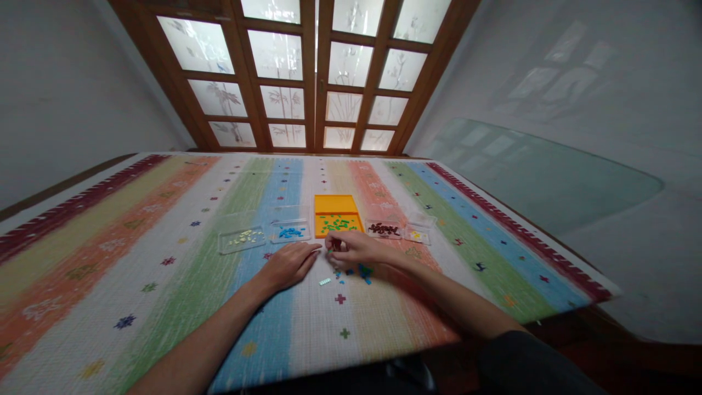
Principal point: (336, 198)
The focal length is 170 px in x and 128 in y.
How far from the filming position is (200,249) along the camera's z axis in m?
0.384

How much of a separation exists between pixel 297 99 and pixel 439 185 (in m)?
1.796

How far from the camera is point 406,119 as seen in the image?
6.837ft

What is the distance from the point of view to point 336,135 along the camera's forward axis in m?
2.178

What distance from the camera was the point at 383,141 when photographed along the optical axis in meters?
2.326

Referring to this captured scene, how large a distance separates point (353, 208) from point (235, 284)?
36.1 centimetres

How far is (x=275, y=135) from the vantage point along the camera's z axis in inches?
80.74

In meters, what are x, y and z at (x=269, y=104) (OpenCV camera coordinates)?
(-0.688, -1.286, 1.750)

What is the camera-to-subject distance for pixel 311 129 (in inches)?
79.52

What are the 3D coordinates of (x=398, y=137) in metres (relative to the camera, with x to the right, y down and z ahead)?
(0.823, -1.074, 2.254)

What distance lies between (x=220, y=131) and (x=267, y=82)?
2.778ft

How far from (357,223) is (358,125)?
2.041 m

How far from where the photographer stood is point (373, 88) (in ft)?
5.679

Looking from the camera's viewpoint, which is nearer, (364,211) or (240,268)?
(240,268)

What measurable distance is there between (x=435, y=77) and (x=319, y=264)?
96.35 inches

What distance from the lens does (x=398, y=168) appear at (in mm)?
817

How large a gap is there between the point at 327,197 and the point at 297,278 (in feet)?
1.053

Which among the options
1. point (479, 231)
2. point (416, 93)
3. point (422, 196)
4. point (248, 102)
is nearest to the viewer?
point (479, 231)

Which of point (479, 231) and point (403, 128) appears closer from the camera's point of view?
point (479, 231)

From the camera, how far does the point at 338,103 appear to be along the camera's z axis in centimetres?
182.5

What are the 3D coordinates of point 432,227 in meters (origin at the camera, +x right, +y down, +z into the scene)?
(0.284, 0.111, 0.504)

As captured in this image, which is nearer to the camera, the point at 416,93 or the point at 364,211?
the point at 364,211

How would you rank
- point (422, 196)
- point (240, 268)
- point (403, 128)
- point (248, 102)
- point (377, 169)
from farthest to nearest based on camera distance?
point (403, 128) → point (248, 102) → point (377, 169) → point (422, 196) → point (240, 268)
